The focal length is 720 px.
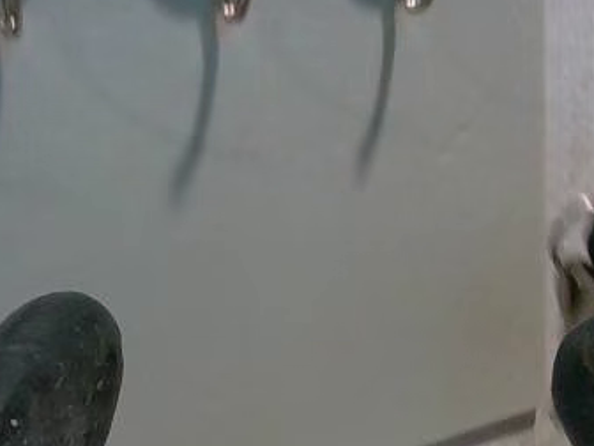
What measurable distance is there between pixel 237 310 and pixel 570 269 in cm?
9.9

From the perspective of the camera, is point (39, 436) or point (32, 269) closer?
point (39, 436)

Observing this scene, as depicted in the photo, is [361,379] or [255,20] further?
[361,379]

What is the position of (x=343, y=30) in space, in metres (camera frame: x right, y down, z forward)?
(0.014, -0.059, 0.228)

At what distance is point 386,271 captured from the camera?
0.810 ft

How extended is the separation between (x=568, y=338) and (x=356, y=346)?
14.8 centimetres

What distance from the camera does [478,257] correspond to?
0.265 m

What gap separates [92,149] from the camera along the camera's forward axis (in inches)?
7.85

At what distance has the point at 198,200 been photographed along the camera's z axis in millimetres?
214

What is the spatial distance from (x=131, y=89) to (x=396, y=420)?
14.8 centimetres

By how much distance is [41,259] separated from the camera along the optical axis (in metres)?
0.196

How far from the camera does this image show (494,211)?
0.871 feet

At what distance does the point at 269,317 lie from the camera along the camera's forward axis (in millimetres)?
229

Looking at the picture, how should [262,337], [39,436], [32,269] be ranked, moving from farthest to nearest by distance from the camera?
[262,337] > [32,269] > [39,436]

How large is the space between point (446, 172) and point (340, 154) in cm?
4.3

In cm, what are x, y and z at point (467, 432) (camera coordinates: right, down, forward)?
(6.7, 8.2, 27.7)

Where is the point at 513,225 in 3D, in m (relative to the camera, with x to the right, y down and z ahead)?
(0.081, 0.001, 0.271)

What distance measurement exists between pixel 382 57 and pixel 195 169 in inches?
2.82

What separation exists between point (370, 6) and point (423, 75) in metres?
0.029

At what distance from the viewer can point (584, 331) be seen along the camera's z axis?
0.099 m

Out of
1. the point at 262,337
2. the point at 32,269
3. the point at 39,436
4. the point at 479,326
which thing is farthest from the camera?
the point at 479,326

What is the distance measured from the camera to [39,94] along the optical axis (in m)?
0.192
